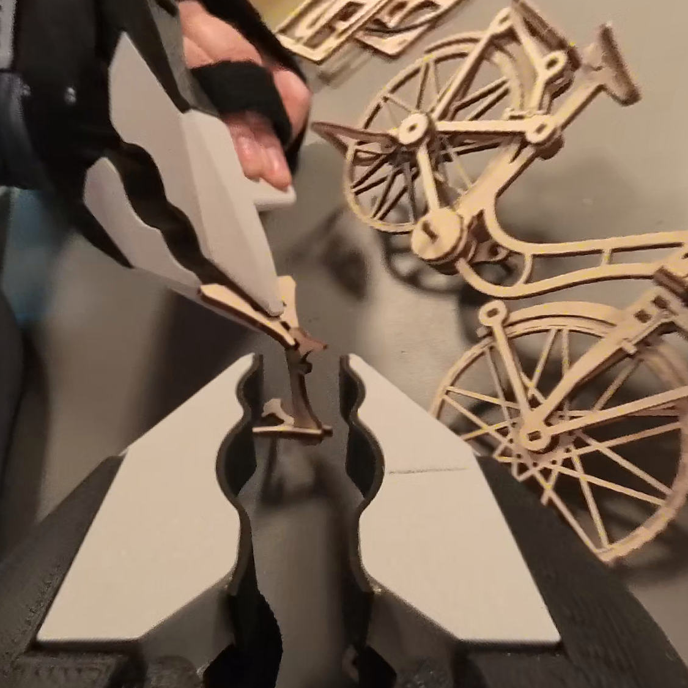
What's the z-distance of pixel <663, 452> from the camera?
[A] 131 millimeters [B] 283 millimeters [C] 28 millimeters [D] 61 millimeters
A
What's the camera depth reading for pixel <475, 513>?
[A] 81 millimeters [B] 42 millimeters
A
quick q: pixel <14, 606> farther from cam than pixel <570, 203>?
[A] Yes [B] No
B
is pixel <677, 281> nearer to camera compared to pixel <224, 71>
[A] No [B] Yes
B
